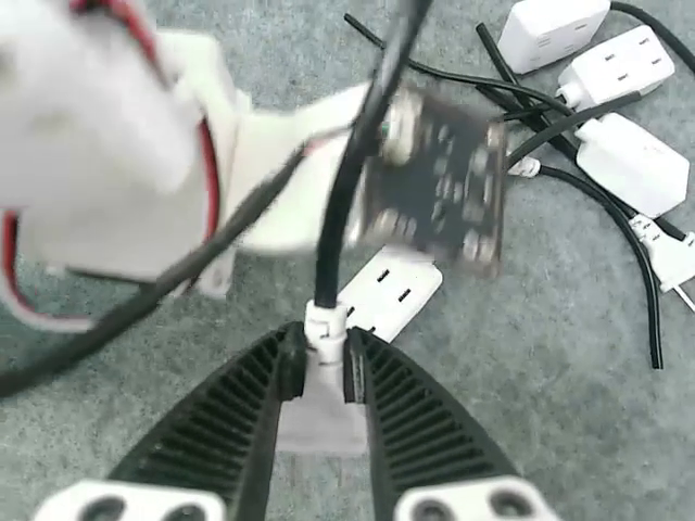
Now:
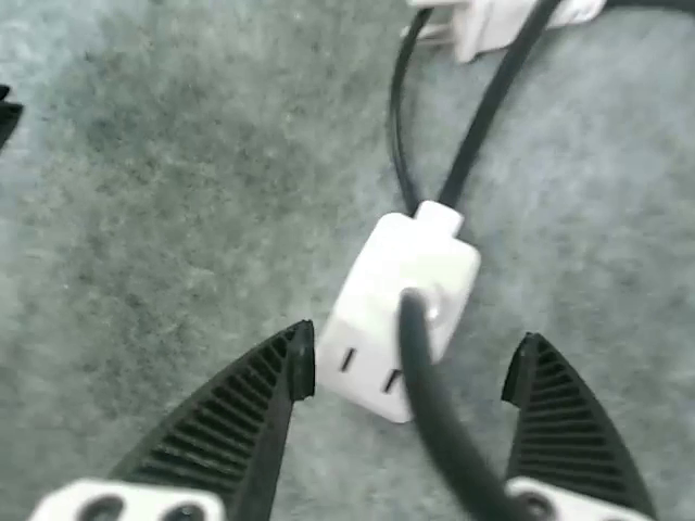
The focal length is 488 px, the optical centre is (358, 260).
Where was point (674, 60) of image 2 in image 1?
[569, 212]
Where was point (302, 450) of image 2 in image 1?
hidden
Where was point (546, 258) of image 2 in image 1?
[475, 299]
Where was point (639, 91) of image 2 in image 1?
[546, 223]
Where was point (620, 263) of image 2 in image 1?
[515, 314]
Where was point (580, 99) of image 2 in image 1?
[514, 217]
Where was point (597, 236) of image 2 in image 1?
[506, 294]
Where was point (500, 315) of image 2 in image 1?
[441, 324]
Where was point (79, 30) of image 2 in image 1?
[240, 81]
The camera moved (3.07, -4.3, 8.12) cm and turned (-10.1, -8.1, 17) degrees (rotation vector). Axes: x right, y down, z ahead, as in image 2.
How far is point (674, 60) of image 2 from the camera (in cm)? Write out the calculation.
Same point in image 1: (569, 212)
Lens distortion: small
Without the rotation = (569, 212) rotated by (10.1, 8.1, -17) degrees = (628, 37)
Shift in x = 628 - 674 = -46 px
Pixels from centre = 628 - 358 = 270 px
Depth = (focal length × move right - pixels from centre × move ahead) / shift = (488 × 3.07 - 270 × 8.12) / (-46) = (1498.16 - 2192.4) / (-46) = -694.24 / (-46) = 15.1 cm
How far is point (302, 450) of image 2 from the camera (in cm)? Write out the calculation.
Same point in image 1: hidden, so can't triangulate
Depth by eye ≈ 14.5 cm
